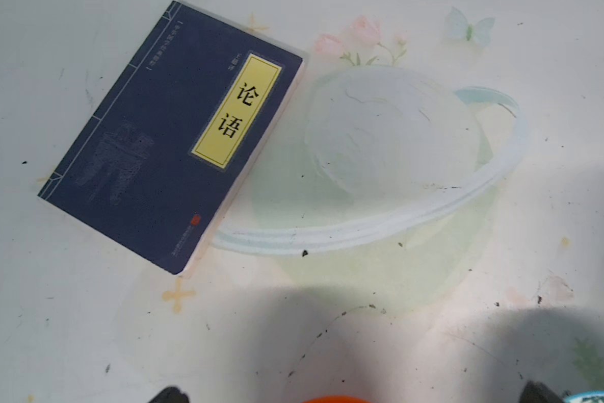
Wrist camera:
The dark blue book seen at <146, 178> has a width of 0.13 metres.
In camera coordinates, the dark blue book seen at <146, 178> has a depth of 0.26 metres.
